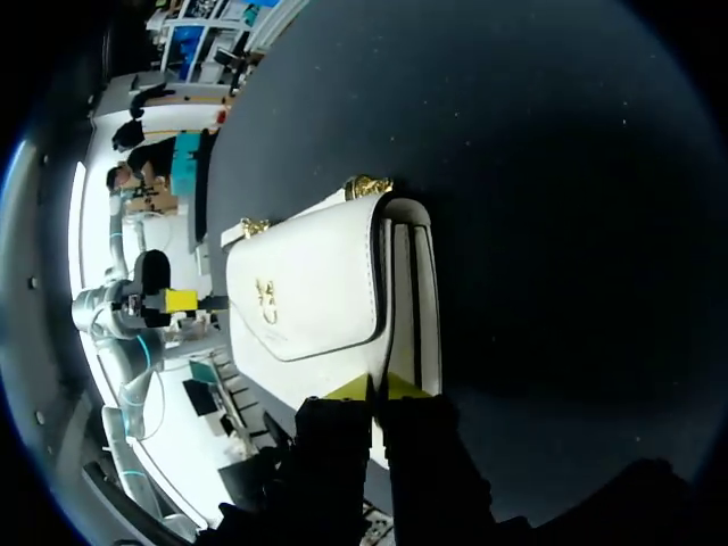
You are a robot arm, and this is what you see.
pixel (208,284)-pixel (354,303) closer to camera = Pixel (354,303)
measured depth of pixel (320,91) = 153 mm
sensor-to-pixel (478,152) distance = 87 mm
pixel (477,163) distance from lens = 89 mm
